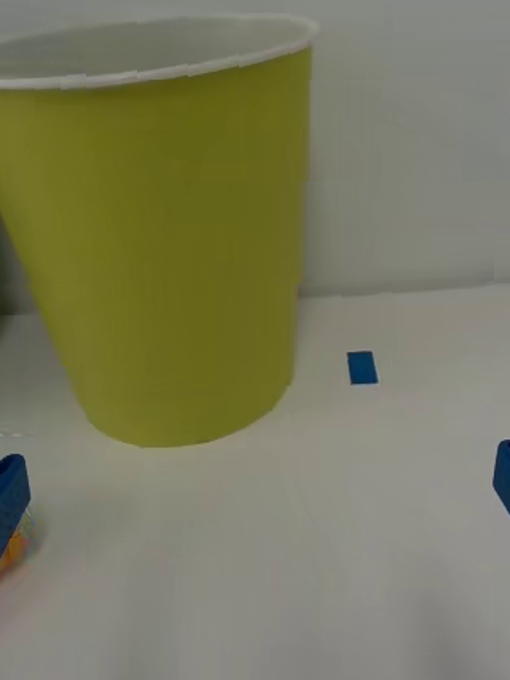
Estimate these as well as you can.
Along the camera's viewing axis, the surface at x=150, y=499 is 14 inches out.
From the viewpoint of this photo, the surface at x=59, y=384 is 18 inches away.
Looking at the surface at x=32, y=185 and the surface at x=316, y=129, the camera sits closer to the surface at x=32, y=185.
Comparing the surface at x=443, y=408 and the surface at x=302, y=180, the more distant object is the surface at x=443, y=408.
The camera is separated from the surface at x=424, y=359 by 18 inches.
